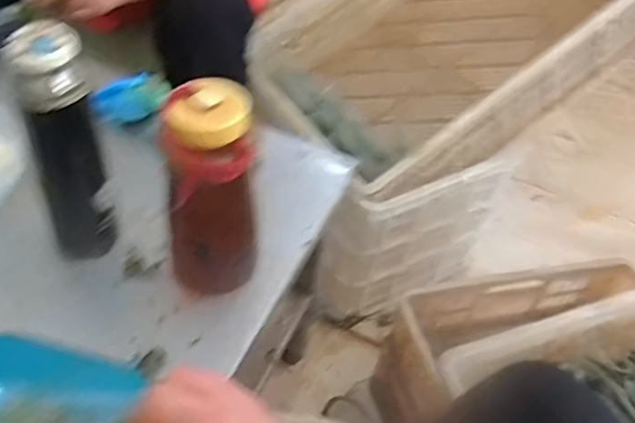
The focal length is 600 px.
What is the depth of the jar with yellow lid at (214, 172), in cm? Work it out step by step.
Edges: (201, 78), (218, 294)
True size: about 19.3 cm
Size in the image = sqrt((218 - 201)^2 + (294 - 78)^2) = 217 px
Depth = focal length * true size / size in the image = 600 * 19.3 / 217 = 53.4 cm
